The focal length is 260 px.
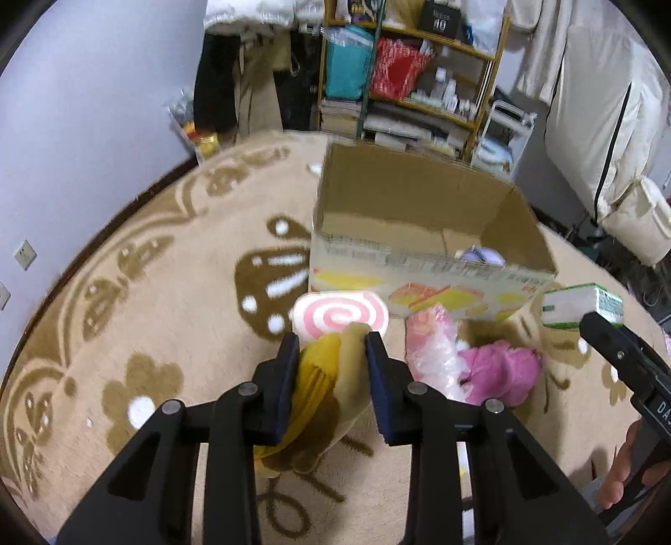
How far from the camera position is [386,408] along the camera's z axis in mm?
70

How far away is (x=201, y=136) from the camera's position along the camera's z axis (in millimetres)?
919

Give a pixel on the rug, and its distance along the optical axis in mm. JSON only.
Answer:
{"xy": [177, 294], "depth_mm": 251}

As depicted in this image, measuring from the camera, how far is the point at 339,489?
6.38 inches

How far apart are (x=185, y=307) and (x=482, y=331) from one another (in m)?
0.34

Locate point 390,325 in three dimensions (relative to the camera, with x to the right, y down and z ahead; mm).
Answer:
(61, 54, 262)

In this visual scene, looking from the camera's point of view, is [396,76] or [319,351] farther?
[396,76]

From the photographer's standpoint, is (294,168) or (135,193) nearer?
(294,168)

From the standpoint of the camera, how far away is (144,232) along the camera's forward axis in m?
0.32

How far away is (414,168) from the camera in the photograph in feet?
0.88

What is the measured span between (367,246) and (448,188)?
0.608 ft

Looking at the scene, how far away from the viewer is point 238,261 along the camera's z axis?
0.28 metres

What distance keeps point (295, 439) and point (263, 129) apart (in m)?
1.21

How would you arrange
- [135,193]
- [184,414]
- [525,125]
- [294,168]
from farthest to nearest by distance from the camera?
1. [135,193]
2. [525,125]
3. [294,168]
4. [184,414]

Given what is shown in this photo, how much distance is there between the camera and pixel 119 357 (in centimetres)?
19.5

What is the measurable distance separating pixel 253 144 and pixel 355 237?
14.72 inches

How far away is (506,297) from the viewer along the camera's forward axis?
0.22m

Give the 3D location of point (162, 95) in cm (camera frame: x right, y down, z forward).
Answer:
(-72.6, -76.4, 72.7)
